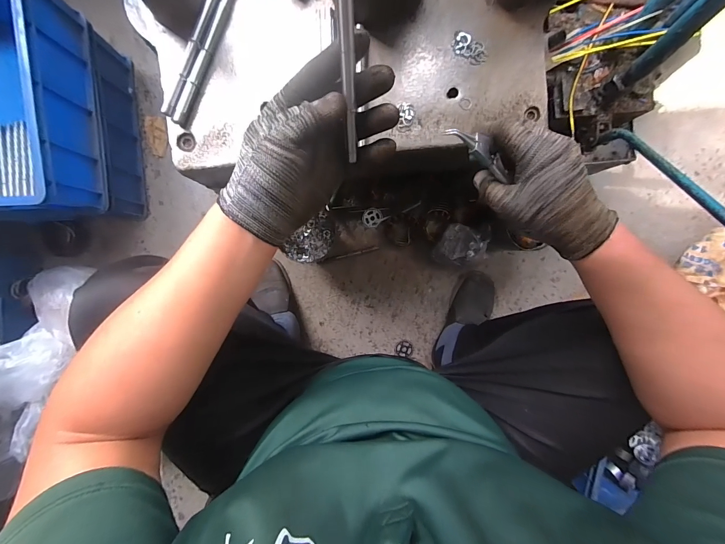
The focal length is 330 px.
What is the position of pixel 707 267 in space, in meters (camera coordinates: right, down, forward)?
(0.743, -0.010, 0.702)

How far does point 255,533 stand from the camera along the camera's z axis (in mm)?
233

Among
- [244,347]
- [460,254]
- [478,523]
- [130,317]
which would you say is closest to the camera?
[478,523]

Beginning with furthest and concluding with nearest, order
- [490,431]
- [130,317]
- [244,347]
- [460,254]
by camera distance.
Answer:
[460,254] → [244,347] → [490,431] → [130,317]

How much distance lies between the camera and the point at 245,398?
43.9 cm

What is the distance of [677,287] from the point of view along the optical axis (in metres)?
0.291

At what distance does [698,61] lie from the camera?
96.2 cm

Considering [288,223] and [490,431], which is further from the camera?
[490,431]

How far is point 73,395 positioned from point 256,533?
0.608 ft

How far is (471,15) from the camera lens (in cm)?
39.1

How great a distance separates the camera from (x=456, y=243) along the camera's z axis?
30.09 inches

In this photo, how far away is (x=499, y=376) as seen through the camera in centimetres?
47.5

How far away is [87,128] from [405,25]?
0.626m

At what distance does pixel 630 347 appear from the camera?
0.329m

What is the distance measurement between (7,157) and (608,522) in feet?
3.573

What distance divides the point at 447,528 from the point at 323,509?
0.096 m

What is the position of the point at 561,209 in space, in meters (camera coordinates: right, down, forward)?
(0.182, -0.057, 0.298)

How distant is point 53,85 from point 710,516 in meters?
0.989

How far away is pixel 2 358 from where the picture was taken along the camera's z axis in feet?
1.994

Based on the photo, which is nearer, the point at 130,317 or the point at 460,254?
the point at 130,317

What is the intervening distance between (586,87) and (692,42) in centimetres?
70.5

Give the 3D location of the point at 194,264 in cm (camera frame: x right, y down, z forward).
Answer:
(-14.5, -0.7, 28.1)
